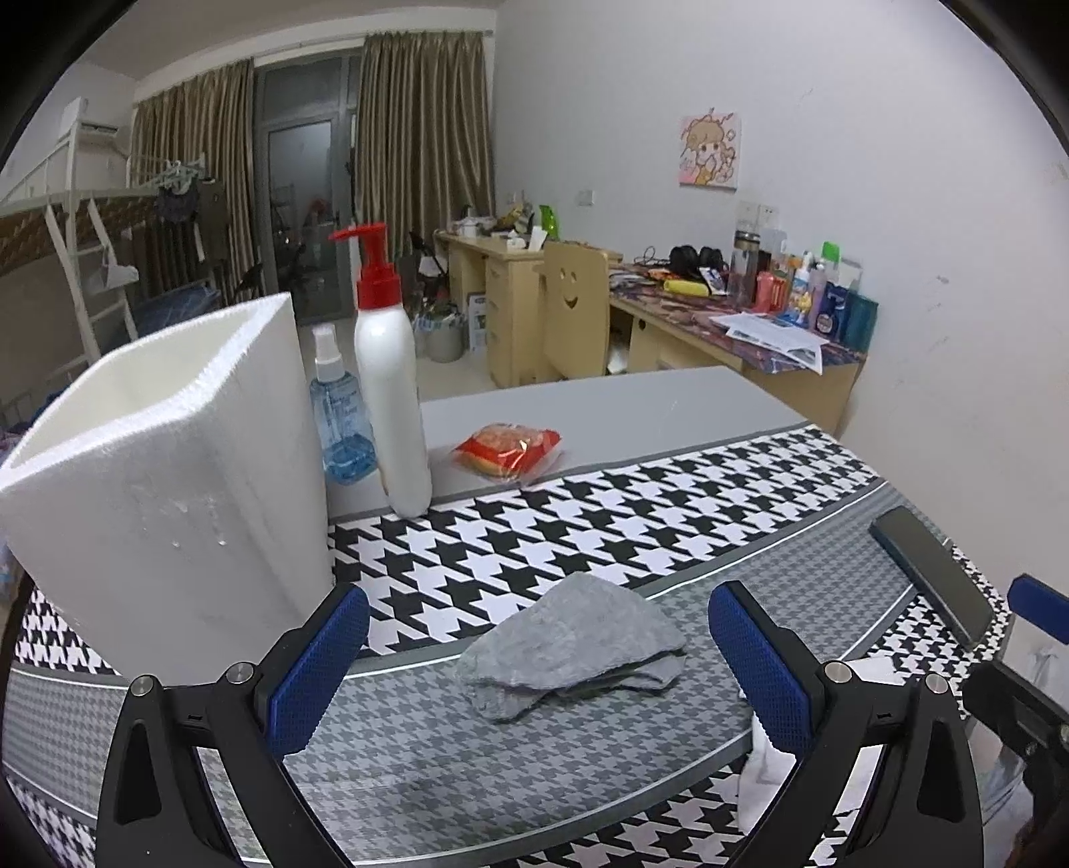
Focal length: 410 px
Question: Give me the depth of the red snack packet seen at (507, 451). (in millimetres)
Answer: 324 mm

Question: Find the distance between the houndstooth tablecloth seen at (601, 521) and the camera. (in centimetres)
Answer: 29.6 cm

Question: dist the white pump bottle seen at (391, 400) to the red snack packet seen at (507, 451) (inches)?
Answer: 4.4 in

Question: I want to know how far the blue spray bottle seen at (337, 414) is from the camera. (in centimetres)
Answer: 29.4 cm

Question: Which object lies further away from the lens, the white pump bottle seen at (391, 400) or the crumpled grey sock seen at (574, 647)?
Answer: the white pump bottle

